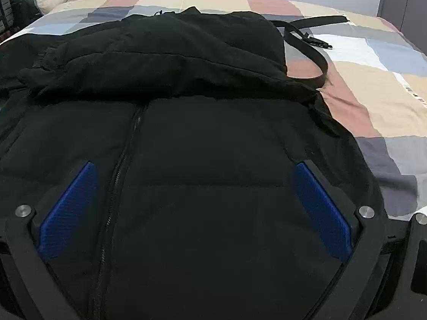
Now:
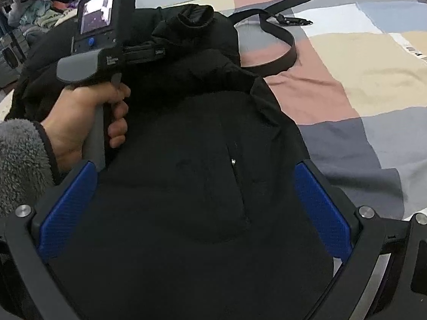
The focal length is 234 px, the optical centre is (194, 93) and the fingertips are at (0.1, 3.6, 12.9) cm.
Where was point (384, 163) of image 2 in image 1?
[402, 172]
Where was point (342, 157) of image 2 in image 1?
[377, 165]
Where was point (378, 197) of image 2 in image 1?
[403, 195]
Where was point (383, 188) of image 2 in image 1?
[405, 188]
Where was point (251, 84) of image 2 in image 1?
[312, 98]
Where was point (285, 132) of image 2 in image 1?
[347, 142]
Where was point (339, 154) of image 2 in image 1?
[375, 163]
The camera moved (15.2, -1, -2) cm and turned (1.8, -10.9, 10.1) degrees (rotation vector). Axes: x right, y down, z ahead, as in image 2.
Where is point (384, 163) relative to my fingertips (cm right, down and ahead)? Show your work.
Same point in image 1: (402, 172)
Lens distortion: too large to triangulate
Depth by eye ≈ 17.3 cm
Right of the camera ≈ 19.5 cm
Down from the camera ≈ 7.2 cm
Offset = (right, down, depth) − fingertips = (19.5, 7.2, 17.3) − (0.1, 3.6, 12.9) = (19.4, 3.6, 4.4) cm
Would closing now pinch that exact spot? no
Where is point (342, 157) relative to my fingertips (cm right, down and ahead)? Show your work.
Same point in image 1: (377, 165)
Lens distortion: too large to triangulate
Depth by eye ≈ 20.2 cm
Right of the camera ≈ 15.5 cm
Down from the camera ≈ 6.7 cm
Offset = (right, down, depth) − fingertips = (15.5, 6.7, 20.2) − (0.1, 3.6, 12.9) = (15.4, 3.1, 7.3) cm
Would closing now pinch that exact spot? no
